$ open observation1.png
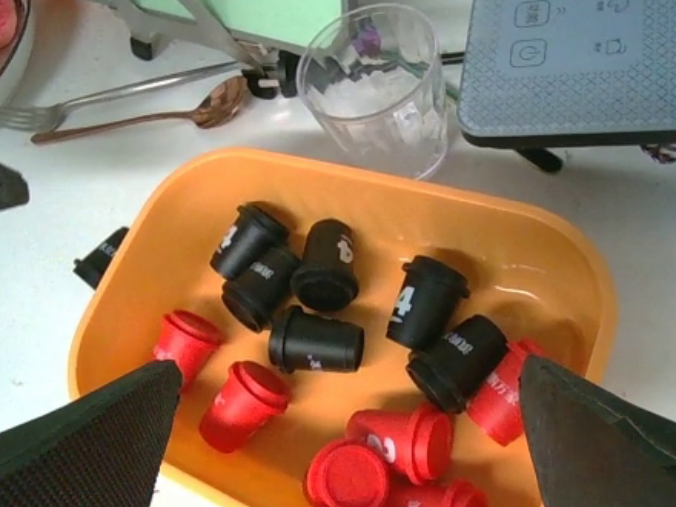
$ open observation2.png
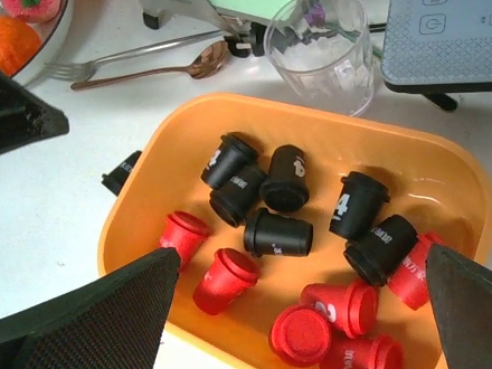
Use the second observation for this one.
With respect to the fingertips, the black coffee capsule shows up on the right side of the frame.
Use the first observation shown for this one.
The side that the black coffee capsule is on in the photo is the right.
